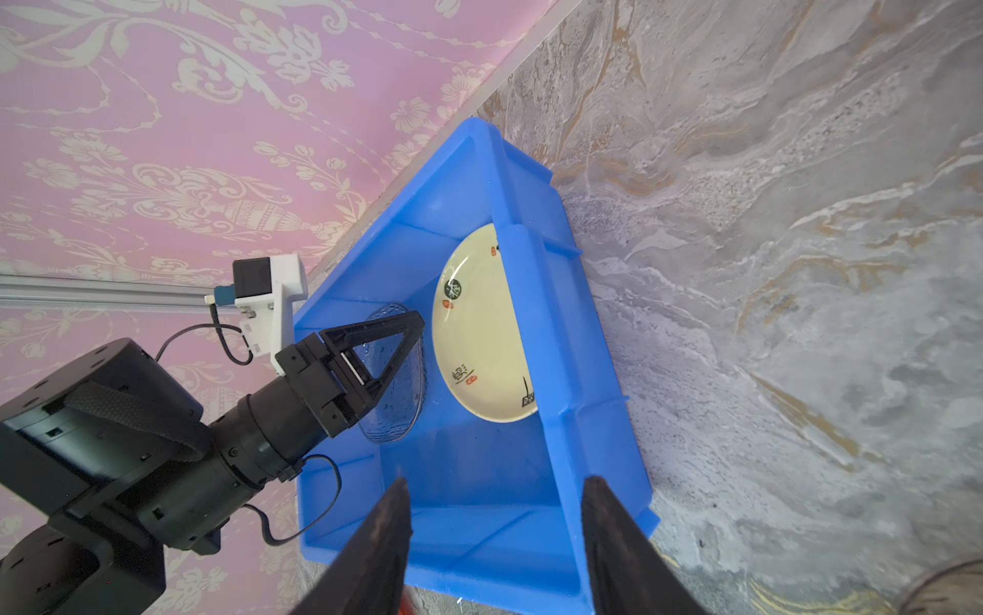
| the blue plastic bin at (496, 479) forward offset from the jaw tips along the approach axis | 5.5 inches |
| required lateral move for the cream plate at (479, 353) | left |
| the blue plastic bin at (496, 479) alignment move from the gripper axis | right by 0.2 inches / down by 6.9 inches |
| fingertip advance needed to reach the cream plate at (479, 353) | 7.8 inches |
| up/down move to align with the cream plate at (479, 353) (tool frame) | down by 3.7 inches |
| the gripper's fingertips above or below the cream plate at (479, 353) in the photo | below |
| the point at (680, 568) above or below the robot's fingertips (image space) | below |
